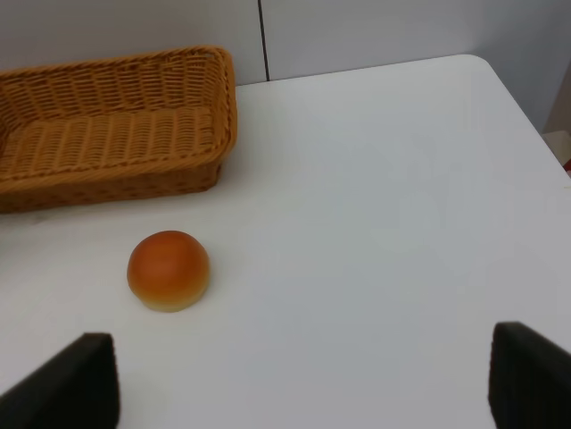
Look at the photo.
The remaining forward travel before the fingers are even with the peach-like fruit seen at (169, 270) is 27.6 cm.
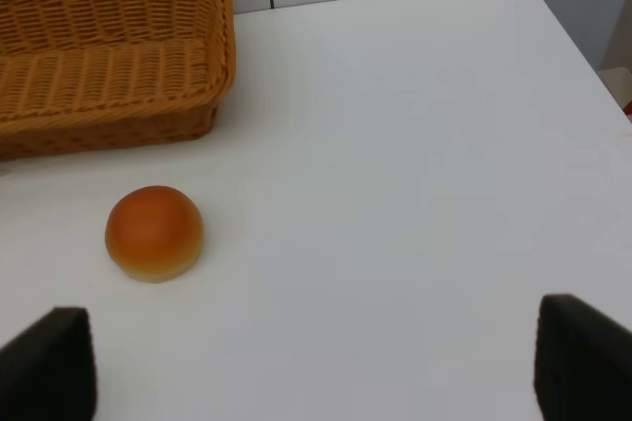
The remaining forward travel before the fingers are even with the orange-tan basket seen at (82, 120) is 35.7 cm.
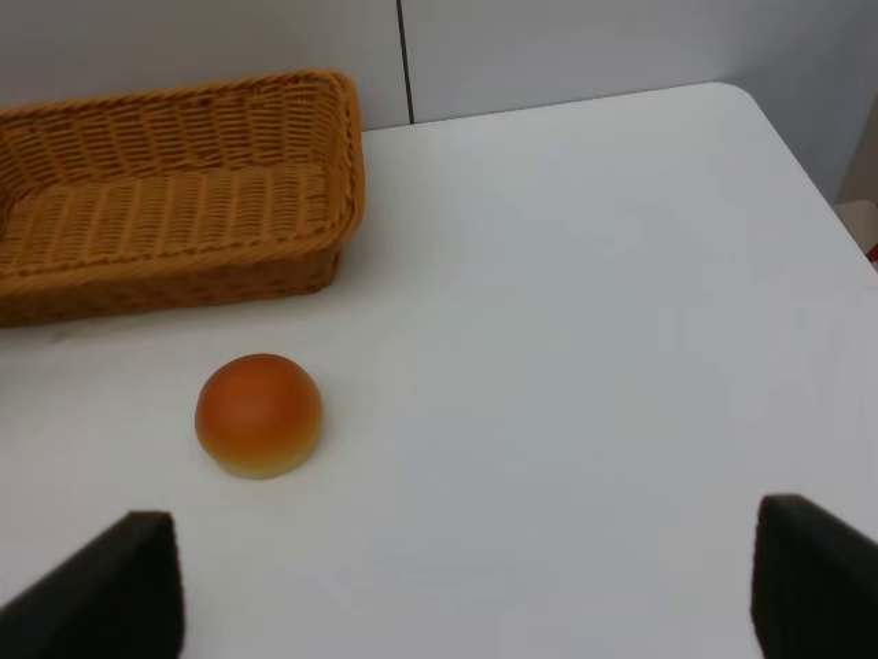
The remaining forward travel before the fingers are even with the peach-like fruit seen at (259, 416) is 27.5 cm.
